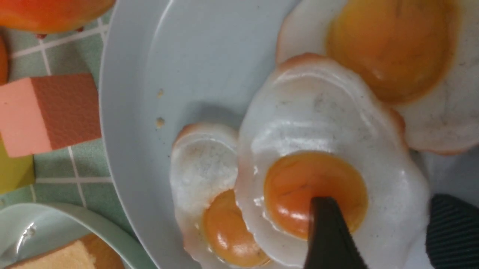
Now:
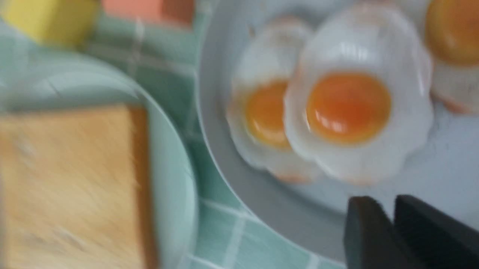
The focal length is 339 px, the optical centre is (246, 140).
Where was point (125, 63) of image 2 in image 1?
[72, 187]
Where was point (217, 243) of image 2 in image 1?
out of view
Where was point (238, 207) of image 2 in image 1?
out of view
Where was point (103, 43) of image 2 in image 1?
[48, 173]
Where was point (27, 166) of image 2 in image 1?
out of view
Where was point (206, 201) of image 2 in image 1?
out of view
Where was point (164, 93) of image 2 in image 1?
[113, 207]
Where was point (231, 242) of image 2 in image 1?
out of view
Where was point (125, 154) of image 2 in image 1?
out of view
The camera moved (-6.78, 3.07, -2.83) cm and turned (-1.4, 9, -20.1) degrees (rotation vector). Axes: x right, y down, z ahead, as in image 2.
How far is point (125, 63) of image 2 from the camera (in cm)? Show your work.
Same point in image 1: (72, 187)
Lens distortion: small
With the camera's turn undone = (72, 187) rotated by (1.4, -9, 20.1) degrees = (-6, 104)
Disparity in x = -6 - 125 = -131 px
Pixels from centre = -6 - 246 = -252 px
Depth = (focal length * move right - pixels from centre * move ahead) / disparity = (339 * (-6.78) - (-252) * (-2.83)) / (-131) = (-2298.42 - 713.16) / (-131) = -3011.58 / (-131) = 23.0 cm
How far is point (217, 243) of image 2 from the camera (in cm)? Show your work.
Same point in image 1: out of view, so can't triangulate
Estimated depth: about 22.2 cm
